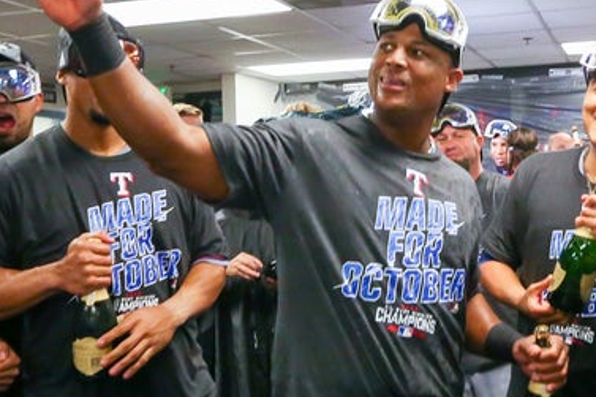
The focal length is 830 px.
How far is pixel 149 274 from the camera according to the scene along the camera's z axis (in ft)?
8.79

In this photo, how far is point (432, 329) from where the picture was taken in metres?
2.32

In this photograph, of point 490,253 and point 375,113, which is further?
point 490,253

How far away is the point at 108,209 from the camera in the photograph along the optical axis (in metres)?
2.60

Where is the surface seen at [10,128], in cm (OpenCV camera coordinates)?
(-120, -29, 340)

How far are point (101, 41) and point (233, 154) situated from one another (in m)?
0.49

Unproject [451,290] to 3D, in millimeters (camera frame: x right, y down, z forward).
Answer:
(433, 260, 2406)

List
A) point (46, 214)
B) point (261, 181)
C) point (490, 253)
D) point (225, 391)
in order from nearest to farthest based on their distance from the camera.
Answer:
point (261, 181)
point (46, 214)
point (490, 253)
point (225, 391)

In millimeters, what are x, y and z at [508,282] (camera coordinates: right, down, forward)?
(704, 282, 2871)

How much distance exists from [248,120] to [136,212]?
540 inches

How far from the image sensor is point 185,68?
48.4 feet

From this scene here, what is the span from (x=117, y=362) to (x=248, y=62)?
12.3 meters

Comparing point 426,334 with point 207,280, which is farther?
point 207,280

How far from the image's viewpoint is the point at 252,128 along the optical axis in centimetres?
215

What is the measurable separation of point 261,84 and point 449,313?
14.5m

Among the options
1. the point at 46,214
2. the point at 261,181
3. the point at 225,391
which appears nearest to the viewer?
the point at 261,181

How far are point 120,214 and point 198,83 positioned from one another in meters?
13.9

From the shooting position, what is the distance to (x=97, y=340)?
8.02ft

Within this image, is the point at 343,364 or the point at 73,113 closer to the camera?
the point at 343,364

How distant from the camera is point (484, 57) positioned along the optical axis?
14.3 meters

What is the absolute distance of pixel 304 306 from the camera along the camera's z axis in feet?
7.43

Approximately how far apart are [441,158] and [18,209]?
4.31 feet

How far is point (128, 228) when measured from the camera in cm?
263
